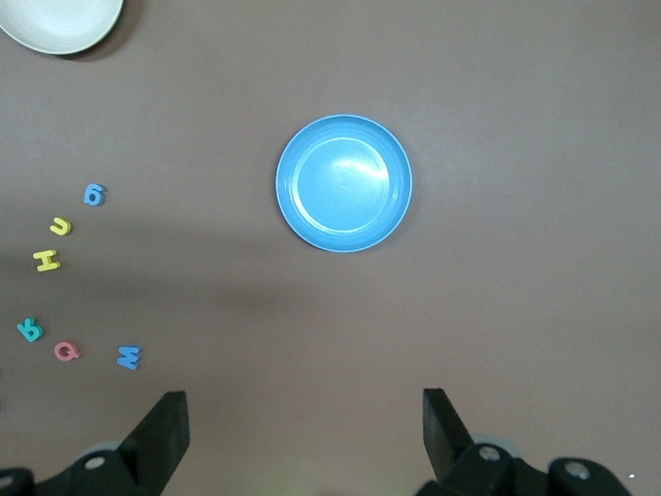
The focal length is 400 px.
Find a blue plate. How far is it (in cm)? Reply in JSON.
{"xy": [343, 178], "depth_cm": 59.5}
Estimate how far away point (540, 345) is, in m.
0.64
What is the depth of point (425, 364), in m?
0.64
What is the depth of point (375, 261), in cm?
61.8
